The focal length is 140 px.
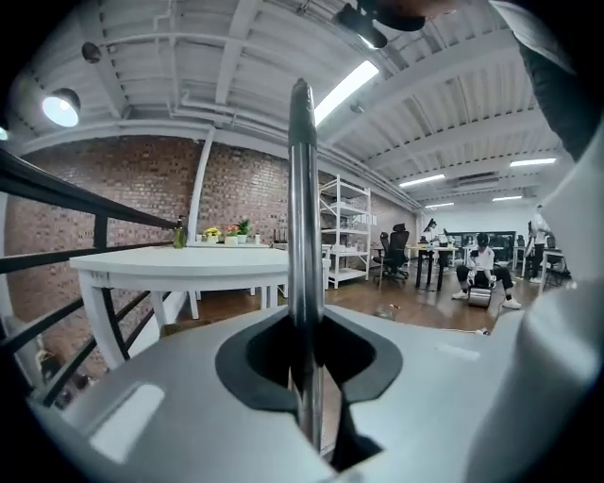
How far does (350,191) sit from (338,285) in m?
1.77

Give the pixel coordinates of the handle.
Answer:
(304,235)

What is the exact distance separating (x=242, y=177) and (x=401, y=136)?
3.13 m

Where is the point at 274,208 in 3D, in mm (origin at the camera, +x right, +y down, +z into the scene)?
(-510, -529, 2345)

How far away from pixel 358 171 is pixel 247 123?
2546 millimetres

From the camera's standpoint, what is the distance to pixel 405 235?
2.47 m

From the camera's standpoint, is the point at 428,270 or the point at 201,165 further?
the point at 428,270

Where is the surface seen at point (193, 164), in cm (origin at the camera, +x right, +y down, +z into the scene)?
(-162.2, -109.9, 164.2)

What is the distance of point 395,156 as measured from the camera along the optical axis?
2.59 m

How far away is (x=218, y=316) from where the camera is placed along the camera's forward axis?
118.5 centimetres

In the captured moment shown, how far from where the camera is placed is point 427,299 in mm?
1599

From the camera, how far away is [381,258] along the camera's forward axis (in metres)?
2.51

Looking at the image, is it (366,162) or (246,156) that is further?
(366,162)

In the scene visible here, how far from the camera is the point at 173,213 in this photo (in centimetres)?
154.1

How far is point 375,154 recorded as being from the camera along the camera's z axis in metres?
2.89

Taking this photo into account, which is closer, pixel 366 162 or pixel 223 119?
pixel 223 119

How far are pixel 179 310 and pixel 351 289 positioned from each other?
236.3 centimetres

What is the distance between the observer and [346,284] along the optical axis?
8.114 feet
